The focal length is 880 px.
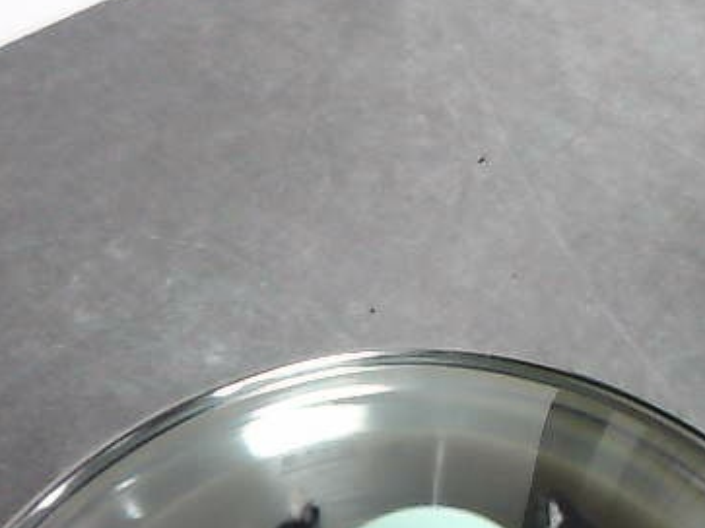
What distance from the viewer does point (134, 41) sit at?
1.830 feet

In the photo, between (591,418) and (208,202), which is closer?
(591,418)

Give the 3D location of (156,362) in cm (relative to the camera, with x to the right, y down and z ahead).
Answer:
(-8.1, 4.1, 37.3)

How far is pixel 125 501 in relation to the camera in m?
0.161

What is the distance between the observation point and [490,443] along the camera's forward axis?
17.1cm

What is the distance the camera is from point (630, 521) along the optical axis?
160 millimetres

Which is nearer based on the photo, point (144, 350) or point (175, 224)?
point (144, 350)

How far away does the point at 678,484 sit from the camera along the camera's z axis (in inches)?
6.33

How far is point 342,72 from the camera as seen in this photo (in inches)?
20.91

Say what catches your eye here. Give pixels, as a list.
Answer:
- round glass lid (377, 431)

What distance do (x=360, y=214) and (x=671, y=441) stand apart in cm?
28.6

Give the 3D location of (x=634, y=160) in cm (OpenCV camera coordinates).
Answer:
(15.1, -5.6, 46.6)

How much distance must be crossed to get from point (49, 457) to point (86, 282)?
0.094 metres

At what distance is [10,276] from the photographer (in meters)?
0.412

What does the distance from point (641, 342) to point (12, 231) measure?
0.295m

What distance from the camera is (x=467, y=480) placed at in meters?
0.168

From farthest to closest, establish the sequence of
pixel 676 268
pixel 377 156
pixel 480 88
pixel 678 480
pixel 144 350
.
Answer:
pixel 480 88, pixel 377 156, pixel 676 268, pixel 144 350, pixel 678 480

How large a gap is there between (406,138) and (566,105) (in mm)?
97
